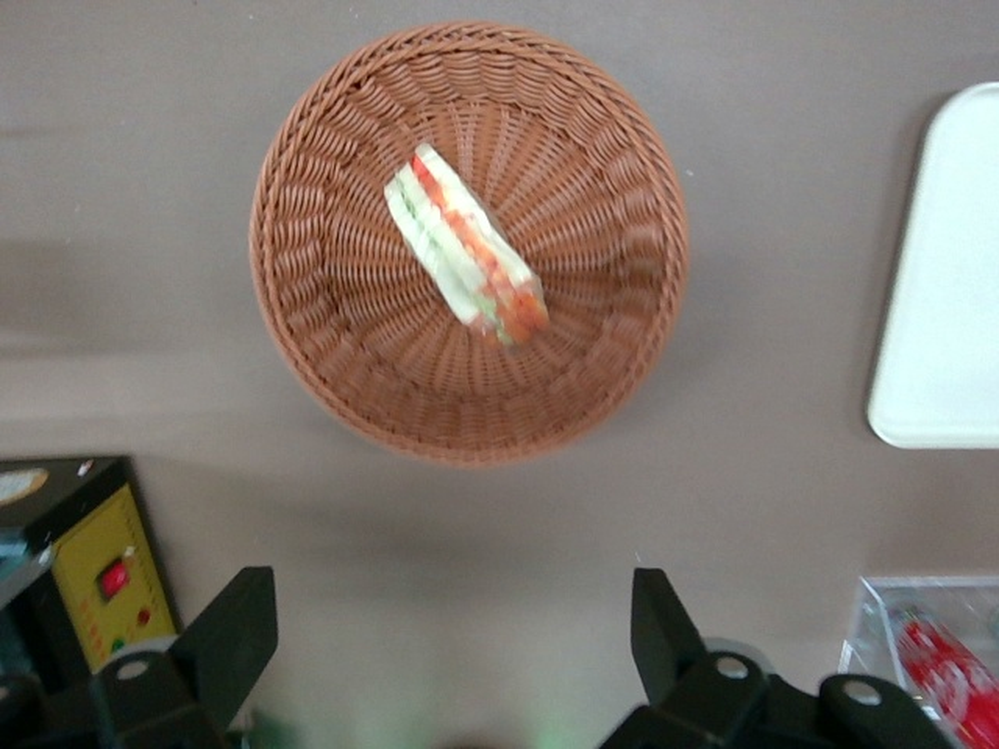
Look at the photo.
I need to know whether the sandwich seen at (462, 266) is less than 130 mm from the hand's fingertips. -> No.
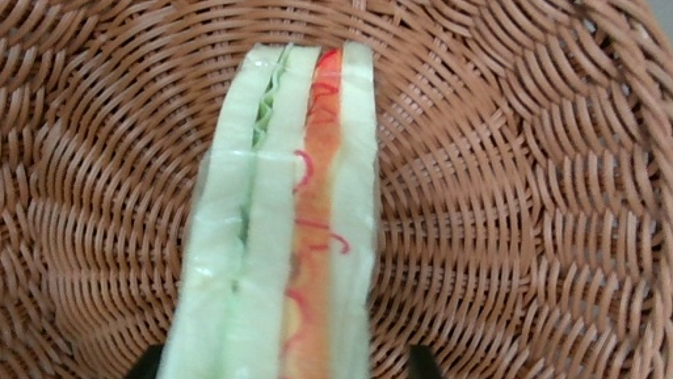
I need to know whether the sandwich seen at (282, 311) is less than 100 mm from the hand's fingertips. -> Yes.
